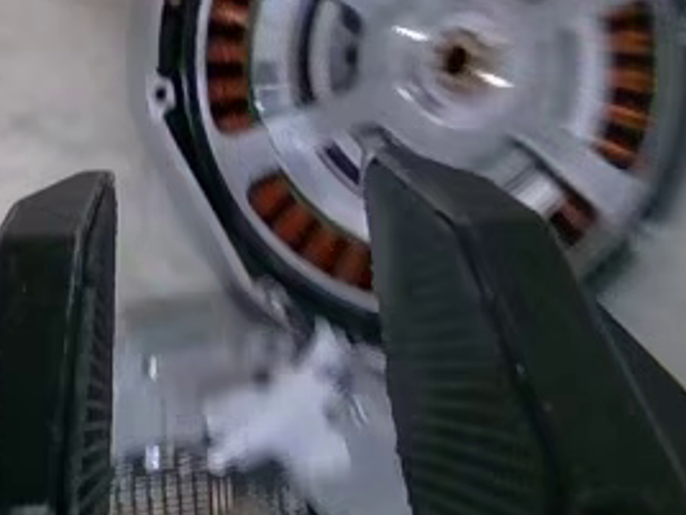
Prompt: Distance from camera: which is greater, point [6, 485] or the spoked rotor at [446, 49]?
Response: The spoked rotor at [446, 49].

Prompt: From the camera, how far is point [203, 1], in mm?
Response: 165 millimeters.

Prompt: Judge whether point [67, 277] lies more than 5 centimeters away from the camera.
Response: Yes.

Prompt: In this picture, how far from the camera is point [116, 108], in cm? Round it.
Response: 18 centimeters.

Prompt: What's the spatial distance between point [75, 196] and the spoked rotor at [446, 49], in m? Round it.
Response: 0.10 meters.

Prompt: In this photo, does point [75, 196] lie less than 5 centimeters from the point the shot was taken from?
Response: No.

